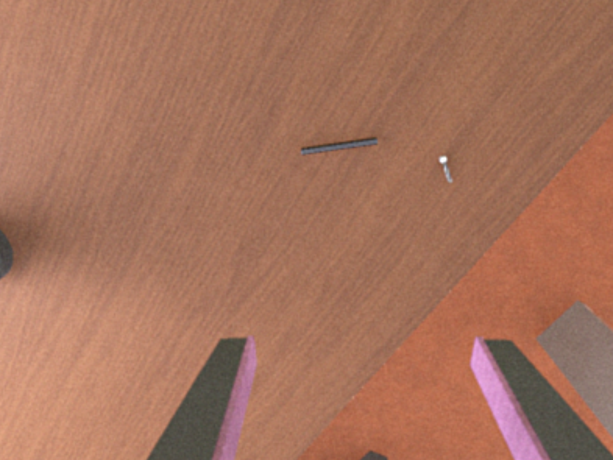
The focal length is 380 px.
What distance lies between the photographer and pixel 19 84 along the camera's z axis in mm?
348

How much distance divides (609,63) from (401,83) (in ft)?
0.609

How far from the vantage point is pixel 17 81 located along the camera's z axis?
347mm

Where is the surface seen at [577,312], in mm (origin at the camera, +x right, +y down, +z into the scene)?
(1117, 340, 1542)

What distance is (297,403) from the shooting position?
0.515m

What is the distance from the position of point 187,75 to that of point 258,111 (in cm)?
6.7

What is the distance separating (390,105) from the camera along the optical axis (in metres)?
0.351

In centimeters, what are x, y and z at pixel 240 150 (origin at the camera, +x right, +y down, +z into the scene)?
(-6.3, -7.6, 37.0)

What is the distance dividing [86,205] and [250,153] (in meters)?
0.176

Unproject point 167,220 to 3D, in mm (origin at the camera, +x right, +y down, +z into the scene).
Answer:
(-143, -10, 403)

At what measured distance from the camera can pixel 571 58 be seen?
33.2 cm

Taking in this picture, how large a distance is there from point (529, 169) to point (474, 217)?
2.74 inches

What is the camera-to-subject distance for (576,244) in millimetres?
1461

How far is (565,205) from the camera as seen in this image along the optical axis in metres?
1.392

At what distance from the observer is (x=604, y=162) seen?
132.2 centimetres

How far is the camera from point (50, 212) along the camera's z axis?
400mm

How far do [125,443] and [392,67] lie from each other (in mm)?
591

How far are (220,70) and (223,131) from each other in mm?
53
